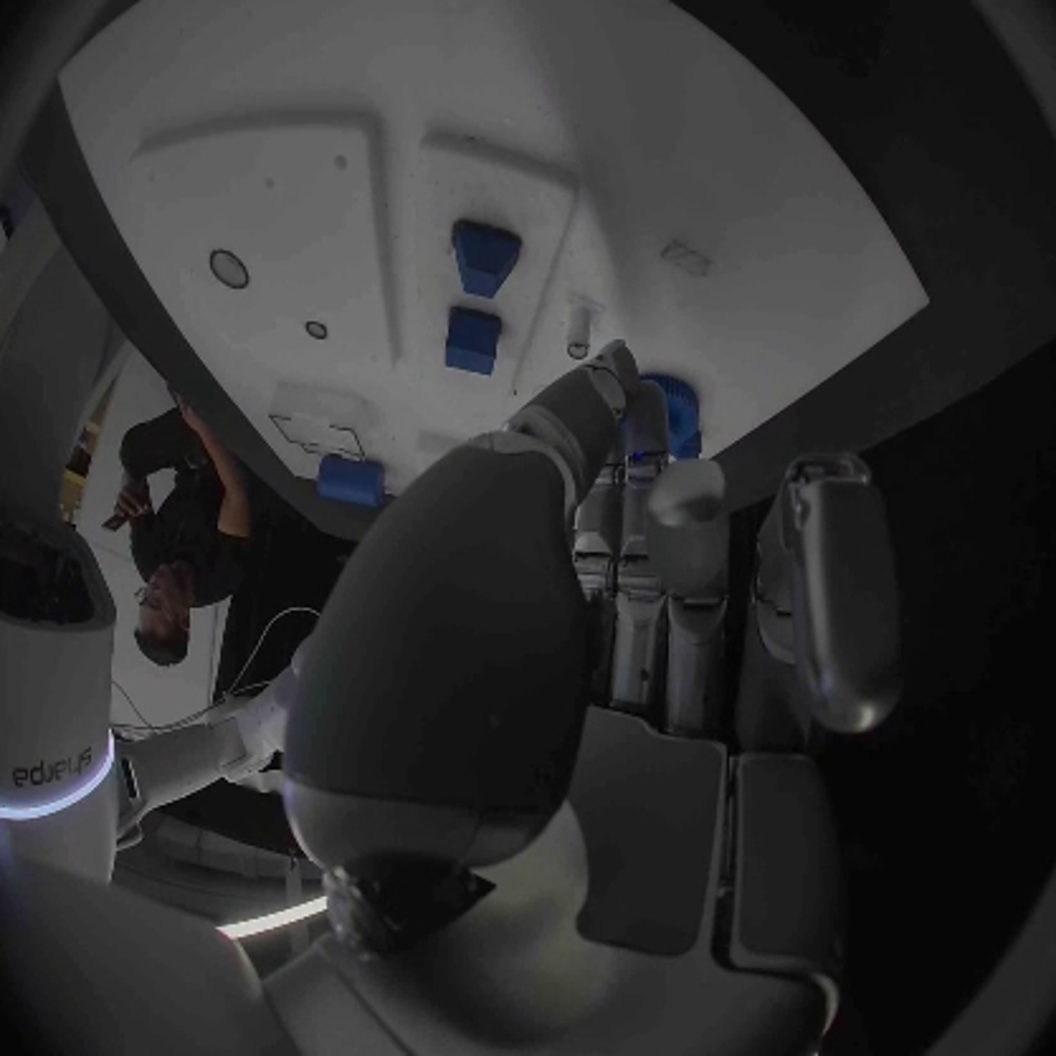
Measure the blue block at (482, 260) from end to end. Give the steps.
Physical span ≈ 2.2 cm
Edge pixels: (474, 295), (490, 229)
Span in the image = √((490 - 474)² + (295 - 229)²) = 68 px
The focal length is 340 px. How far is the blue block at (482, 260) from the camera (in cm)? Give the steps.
Depth = focal length · physical span / span in the image = 340 · 2.2 / 68 = 11.0 cm
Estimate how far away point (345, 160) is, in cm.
7.8
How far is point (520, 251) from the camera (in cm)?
11.2
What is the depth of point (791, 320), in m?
0.127
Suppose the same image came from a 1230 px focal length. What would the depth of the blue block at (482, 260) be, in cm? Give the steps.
Depth = focal length · physical span / span in the image = 1230 · 2.2 / 68 = 39.8 cm
